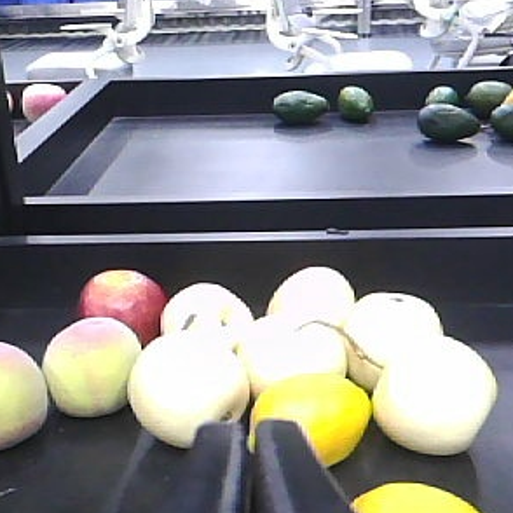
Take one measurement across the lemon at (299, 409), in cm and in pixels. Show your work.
Physical span: about 7.5 cm
Endpoints: (258, 397), (364, 430)
Span in pixels = sqrt((364 - 258)^2 + (430 - 397)^2) = 111 px
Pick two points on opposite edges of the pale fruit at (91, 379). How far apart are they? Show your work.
Physical span: about 7.6 cm
Endpoints: (91, 318), (91, 416)
Span in pixels = 416 - 318 = 98 px
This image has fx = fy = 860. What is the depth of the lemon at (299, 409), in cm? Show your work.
Depth = focal length * physical span / span in pixels = 860 * 7.5 / 111 = 58.1 cm
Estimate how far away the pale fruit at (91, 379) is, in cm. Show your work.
Depth = focal length * physical span / span in pixels = 860 * 7.6 / 98 = 66.7 cm
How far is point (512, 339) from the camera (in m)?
0.748
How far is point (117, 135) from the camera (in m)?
1.474
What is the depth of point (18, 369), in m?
0.624
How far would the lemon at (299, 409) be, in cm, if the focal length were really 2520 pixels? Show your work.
Depth = focal length * physical span / span in pixels = 2520 * 7.5 / 111 = 170.3 cm
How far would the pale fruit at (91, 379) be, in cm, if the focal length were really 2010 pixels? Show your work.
Depth = focal length * physical span / span in pixels = 2010 * 7.6 / 98 = 155.9 cm
